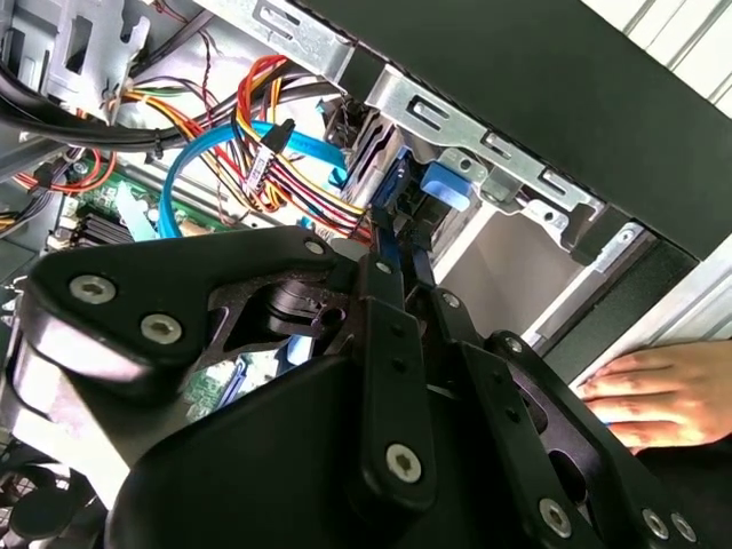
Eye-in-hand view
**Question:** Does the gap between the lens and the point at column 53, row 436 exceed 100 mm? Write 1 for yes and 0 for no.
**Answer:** 0

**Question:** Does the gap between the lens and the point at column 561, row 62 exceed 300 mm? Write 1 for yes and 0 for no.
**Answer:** 0

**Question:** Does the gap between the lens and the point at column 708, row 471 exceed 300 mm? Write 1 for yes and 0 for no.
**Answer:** 1

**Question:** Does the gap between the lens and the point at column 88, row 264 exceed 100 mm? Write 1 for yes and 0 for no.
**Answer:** 0

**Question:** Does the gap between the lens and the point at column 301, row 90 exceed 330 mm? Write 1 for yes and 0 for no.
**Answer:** 0

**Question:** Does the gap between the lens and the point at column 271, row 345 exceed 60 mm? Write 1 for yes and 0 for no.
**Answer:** 1

